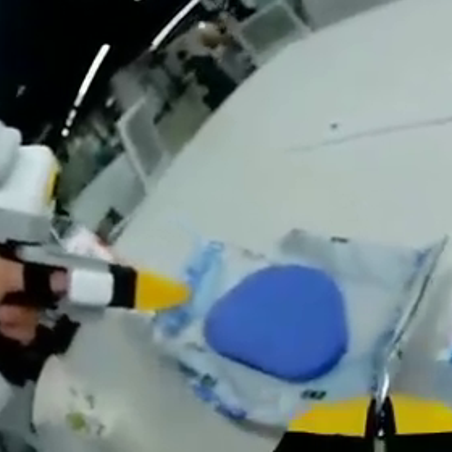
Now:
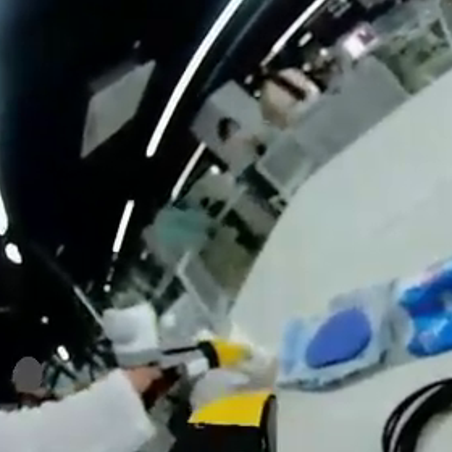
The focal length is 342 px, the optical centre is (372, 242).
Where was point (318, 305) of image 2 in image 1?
[256, 233]
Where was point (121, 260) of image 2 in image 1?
[85, 105]
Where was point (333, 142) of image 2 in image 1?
[340, 8]
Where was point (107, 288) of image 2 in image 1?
[65, 132]
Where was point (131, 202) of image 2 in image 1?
[106, 47]
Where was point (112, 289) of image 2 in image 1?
[70, 134]
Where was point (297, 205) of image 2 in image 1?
[273, 69]
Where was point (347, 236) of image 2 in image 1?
[333, 123]
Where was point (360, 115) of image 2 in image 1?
out of view
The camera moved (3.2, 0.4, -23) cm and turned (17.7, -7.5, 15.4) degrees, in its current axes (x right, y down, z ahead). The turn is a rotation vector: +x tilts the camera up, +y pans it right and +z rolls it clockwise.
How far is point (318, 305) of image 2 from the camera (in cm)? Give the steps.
Match in image 1: (256, 233)
Lens distortion: too large to triangulate
Estimated depth: about 52.3 cm
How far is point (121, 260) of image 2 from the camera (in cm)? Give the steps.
Match in image 1: (85, 105)
Lens distortion: too large to triangulate
Estimated depth: about 422.2 cm
